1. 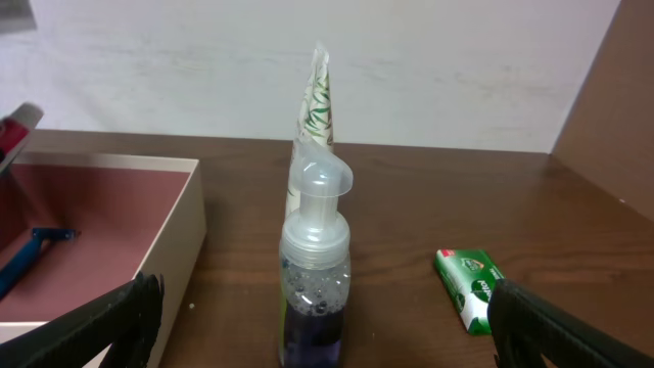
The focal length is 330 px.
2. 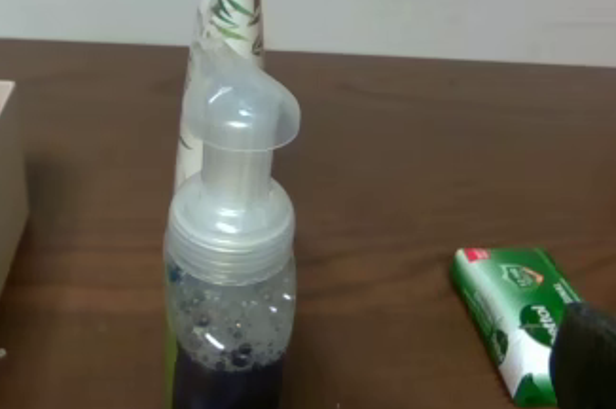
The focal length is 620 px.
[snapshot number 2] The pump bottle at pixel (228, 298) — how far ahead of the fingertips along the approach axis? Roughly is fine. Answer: 3 inches from the fingertips.
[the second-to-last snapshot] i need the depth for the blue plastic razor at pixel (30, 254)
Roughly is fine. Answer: I'd estimate 12 inches.
